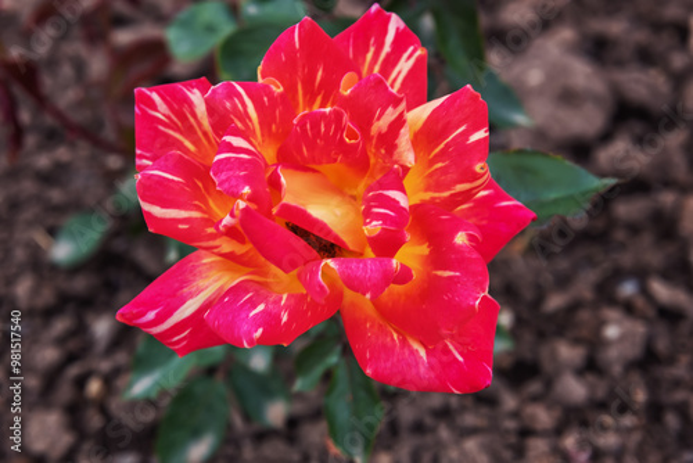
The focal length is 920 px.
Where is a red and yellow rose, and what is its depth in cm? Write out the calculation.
Pixel: (326, 205)
Edges: (139, 130), (484, 272)
Size in the image = √((484 - 139)² + (272 - 130)²) = 373 px
Real size ≈ 7.9 cm
Depth = focal length · real size / size in the image = 920 · 7.9 / 373 = 19.5 cm
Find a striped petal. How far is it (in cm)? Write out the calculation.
Pixel: (417, 356)
Edges: (347, 336), (492, 361)
Size in the image = √((492 - 347)² + (361 - 336)²) = 147 px
Real size ≈ 3.1 cm
Depth = focal length · real size / size in the image = 920 · 3.1 / 147 = 19.4 cm
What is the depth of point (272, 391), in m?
0.31
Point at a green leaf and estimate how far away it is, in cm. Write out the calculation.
Pixel: (545, 182)
Edges: (488, 164), (603, 190)
Size in the image = √((603 - 488)² + (190 - 164)²) = 118 px
Real size ≈ 3.1 cm
Depth = focal length · real size / size in the image = 920 · 3.1 / 118 = 24.2 cm
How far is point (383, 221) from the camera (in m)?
0.19
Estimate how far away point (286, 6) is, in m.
0.30
